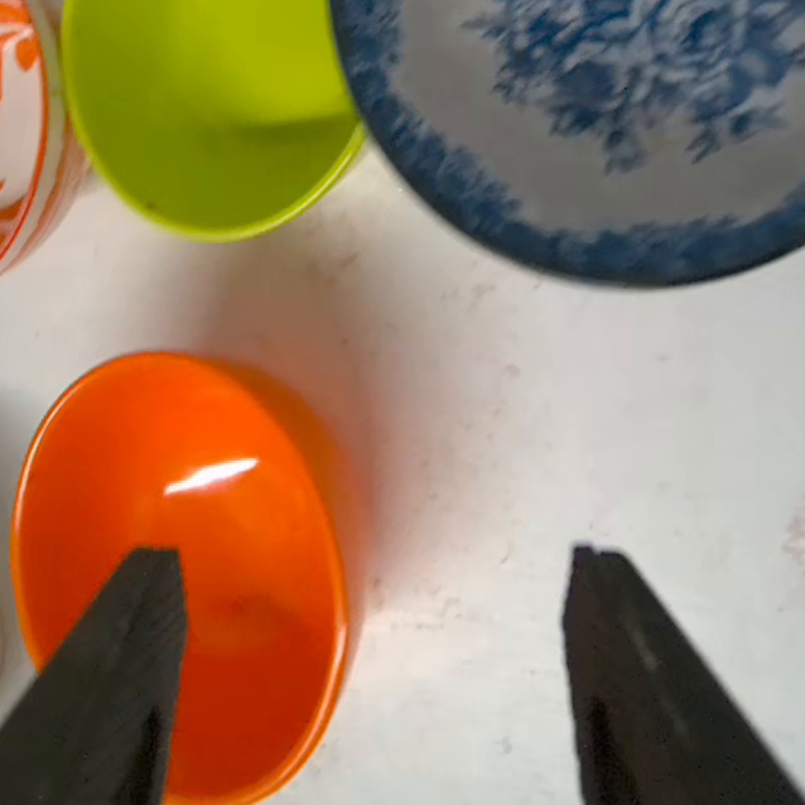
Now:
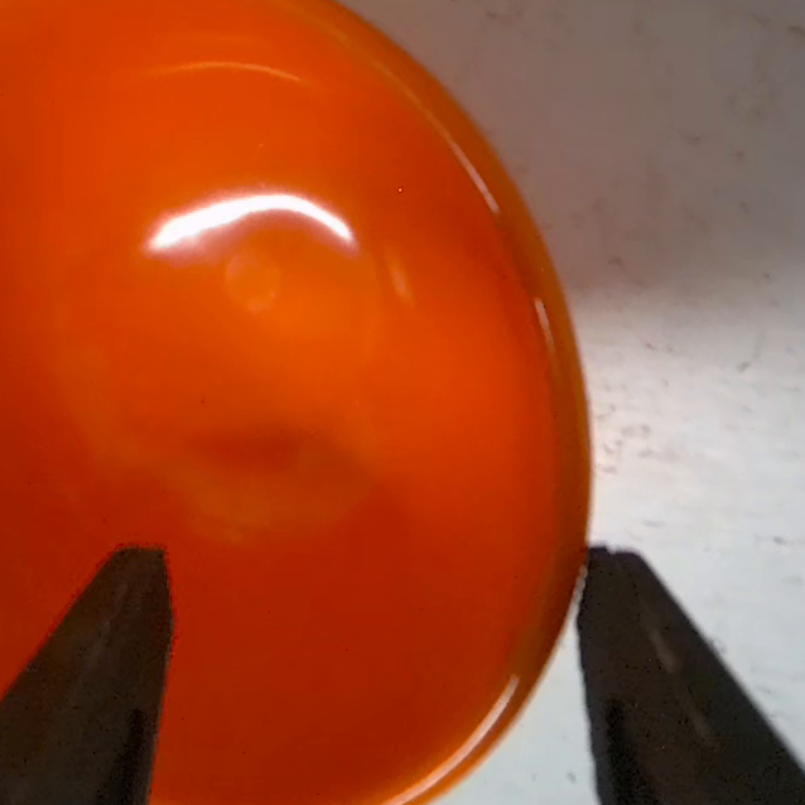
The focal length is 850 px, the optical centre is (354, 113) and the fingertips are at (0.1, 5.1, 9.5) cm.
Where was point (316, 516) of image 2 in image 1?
[268, 647]
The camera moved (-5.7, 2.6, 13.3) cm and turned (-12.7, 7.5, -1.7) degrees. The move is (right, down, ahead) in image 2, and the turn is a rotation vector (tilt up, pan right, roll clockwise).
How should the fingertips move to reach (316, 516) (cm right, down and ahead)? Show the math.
Same point in image 1: (268, 647)
Lens distortion: small
Corrected for the turn = (268, 647) rotated by (12.7, -7.5, 1.7) degrees = (156, 417)
Parallax in x = 156 − 316 = -160 px
Pixels from centre = 156 − 354 = -198 px
Depth = (focal length × move right − pixels from centre × move ahead) / parallax = (850 × (-5.7) − (-198) × 13.3) / (-160) = (-4845 − (-2633.4)) / (-160) = -2211.6 / (-160) = 13.8 cm
Right of the camera ≈ -0.6 cm
Down from the camera ≈ 6.1 cm
Offset = (right, down, depth) − fingertips = (-0.6, 6.1, 13.8) − (0.1, 5.1, 9.5) = (-0.7, 1.0, 4.3) cm
Is that point where the fingertips would close? no
